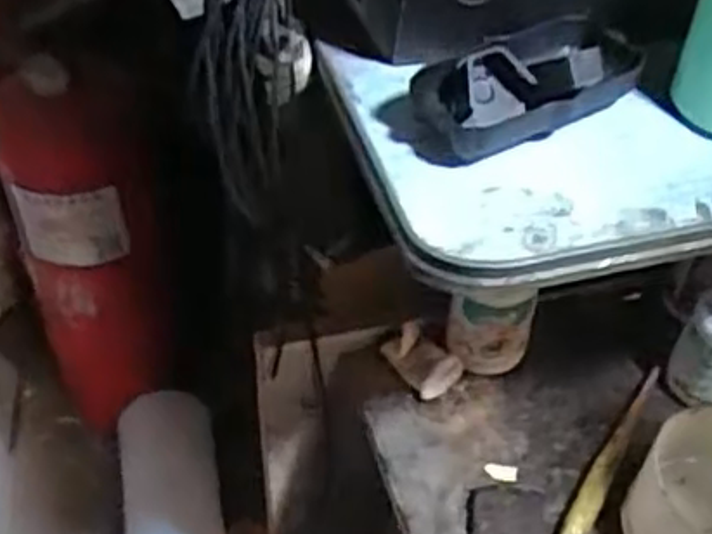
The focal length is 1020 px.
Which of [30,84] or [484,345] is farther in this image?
[30,84]

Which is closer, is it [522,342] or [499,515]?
[499,515]

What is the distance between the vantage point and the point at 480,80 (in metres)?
0.470

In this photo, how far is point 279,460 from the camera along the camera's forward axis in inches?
27.20

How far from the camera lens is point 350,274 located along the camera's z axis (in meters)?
0.611

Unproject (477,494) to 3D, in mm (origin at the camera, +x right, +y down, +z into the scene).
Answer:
(66, 124, 547)

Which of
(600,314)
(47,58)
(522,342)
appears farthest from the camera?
(47,58)

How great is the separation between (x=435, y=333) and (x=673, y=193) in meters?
0.219

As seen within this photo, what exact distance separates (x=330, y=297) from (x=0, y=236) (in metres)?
0.537

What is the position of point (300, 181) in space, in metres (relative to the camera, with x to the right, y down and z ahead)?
(-0.031, -0.048, 0.577)

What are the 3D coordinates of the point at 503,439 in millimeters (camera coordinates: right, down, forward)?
(86, 100, 583)

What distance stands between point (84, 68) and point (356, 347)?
0.989 feet

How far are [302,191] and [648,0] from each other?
0.685 feet

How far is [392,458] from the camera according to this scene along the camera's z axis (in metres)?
0.579

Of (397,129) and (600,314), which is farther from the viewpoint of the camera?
(600,314)

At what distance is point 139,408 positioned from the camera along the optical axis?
95.6 cm

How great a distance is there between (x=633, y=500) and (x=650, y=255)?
0.164 meters

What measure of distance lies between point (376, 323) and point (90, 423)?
499mm

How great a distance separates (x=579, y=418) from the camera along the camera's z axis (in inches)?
23.36

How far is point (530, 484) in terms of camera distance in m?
0.557

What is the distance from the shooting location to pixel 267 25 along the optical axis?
0.490 metres

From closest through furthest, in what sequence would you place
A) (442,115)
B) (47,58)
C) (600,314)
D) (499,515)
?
(442,115) < (499,515) < (600,314) < (47,58)

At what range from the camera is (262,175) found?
1.793ft
